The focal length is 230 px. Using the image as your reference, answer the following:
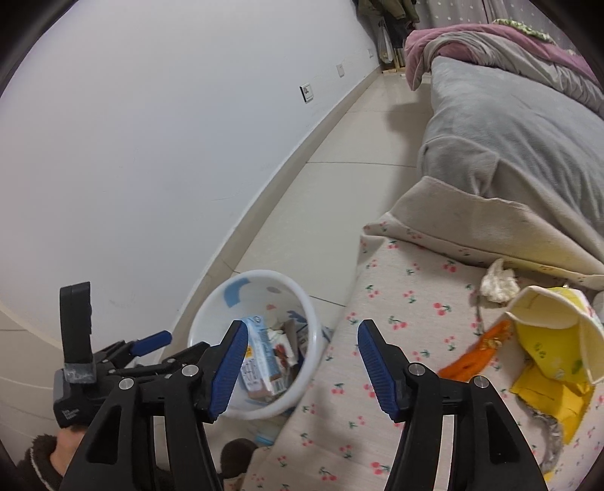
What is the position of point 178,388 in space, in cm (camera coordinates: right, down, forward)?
(-4.1, 4.0, 6.0)

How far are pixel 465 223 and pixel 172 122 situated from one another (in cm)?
65.4

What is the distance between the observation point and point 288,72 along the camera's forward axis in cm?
72.5

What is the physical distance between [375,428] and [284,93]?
1.033 m

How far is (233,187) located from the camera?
690mm

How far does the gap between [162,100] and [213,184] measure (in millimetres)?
304

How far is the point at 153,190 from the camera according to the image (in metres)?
0.470

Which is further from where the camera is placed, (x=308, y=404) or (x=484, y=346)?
(x=308, y=404)

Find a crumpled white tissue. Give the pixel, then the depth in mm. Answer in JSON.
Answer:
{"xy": [498, 283], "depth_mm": 158}

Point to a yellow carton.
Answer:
[551, 339]

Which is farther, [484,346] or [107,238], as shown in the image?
[107,238]

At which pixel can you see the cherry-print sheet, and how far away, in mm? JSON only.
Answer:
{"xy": [407, 302], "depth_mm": 203}

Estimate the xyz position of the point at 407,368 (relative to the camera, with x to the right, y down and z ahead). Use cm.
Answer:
(3.7, 3.7, 7.2)

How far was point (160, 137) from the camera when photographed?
0.439m

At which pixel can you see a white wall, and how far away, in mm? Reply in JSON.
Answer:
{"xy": [151, 150], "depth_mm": 432}

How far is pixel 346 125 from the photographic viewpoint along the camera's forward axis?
1.077m

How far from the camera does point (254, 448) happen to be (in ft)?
1.293

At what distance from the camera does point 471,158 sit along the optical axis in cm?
13.6

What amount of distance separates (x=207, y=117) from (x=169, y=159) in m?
0.176

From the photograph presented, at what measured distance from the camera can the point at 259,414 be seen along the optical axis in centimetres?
19.5

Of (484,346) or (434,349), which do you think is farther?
(434,349)

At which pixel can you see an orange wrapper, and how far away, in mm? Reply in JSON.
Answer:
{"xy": [476, 355], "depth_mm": 140}
